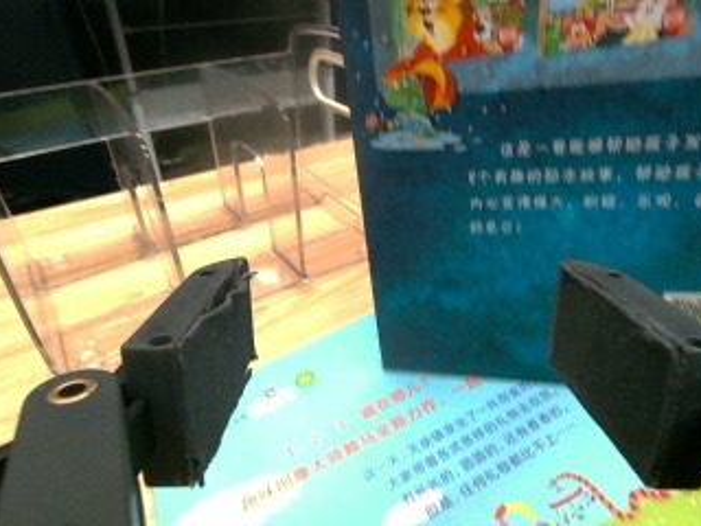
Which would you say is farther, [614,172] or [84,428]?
[614,172]

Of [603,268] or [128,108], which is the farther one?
[128,108]

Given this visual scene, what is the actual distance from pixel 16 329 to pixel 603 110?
1.146 feet

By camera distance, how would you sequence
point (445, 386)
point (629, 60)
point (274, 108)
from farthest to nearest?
point (274, 108)
point (445, 386)
point (629, 60)

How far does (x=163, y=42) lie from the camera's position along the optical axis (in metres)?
1.769

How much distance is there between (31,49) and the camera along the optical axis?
4.344ft

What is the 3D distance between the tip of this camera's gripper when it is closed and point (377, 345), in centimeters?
13.7

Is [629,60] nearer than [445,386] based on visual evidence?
Yes

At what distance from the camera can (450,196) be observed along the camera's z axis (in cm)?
18.8

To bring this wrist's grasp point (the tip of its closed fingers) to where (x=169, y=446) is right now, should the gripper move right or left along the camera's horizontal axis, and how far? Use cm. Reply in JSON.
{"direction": "left", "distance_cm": 3.8}

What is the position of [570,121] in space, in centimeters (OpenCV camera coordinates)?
(7.7, -4.9, 16.5)

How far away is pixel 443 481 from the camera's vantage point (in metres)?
0.186

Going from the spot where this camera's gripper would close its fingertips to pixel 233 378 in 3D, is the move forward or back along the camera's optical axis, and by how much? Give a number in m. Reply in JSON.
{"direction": "back", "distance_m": 0.026}

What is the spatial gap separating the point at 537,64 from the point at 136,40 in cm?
187.6

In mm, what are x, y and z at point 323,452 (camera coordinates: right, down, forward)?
(-12, 82, 206)

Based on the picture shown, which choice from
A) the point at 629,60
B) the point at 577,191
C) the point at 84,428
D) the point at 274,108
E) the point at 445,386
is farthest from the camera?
the point at 274,108

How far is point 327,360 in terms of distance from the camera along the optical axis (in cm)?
24.3

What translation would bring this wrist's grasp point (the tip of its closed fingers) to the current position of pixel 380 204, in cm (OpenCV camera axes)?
(0.1, -3.2, 8.4)

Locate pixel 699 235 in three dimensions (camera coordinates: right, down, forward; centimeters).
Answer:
(12.8, -1.0, 17.1)

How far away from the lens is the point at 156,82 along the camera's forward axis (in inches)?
13.72

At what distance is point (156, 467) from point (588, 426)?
17.9cm

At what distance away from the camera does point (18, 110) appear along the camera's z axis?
31.2 cm

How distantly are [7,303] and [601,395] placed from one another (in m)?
0.372

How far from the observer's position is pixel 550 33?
15.4 cm

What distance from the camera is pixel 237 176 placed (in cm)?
38.1

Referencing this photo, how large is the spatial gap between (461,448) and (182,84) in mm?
316

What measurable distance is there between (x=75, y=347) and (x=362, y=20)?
252 millimetres
